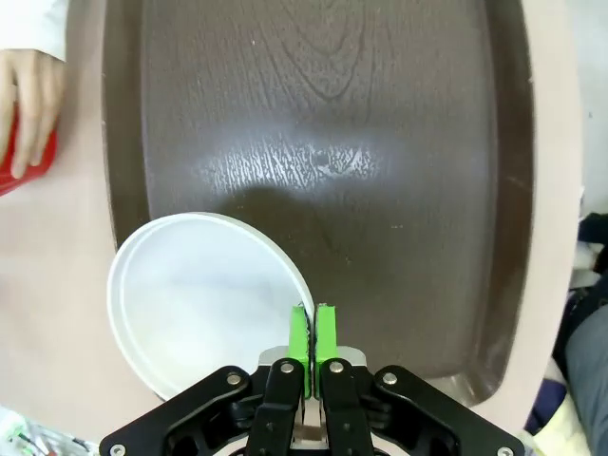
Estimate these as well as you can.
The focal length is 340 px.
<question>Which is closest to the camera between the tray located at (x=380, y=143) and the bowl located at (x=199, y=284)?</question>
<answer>the bowl</answer>
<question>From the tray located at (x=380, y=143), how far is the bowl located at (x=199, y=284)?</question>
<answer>14.0cm</answer>
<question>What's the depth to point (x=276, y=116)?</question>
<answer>21.3cm</answer>
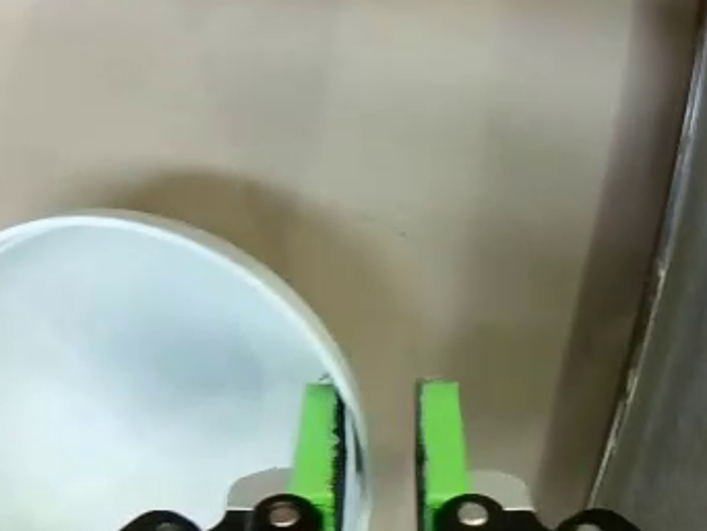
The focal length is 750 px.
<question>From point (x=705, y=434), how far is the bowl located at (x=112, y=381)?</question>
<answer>15.7cm</answer>
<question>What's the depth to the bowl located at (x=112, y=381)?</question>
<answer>18.6cm</answer>
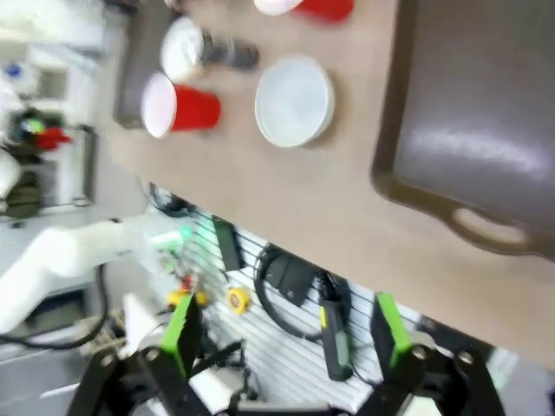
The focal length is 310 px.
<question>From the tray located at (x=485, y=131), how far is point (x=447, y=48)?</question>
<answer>10.0cm</answer>
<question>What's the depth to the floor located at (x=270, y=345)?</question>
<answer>72.6cm</answer>
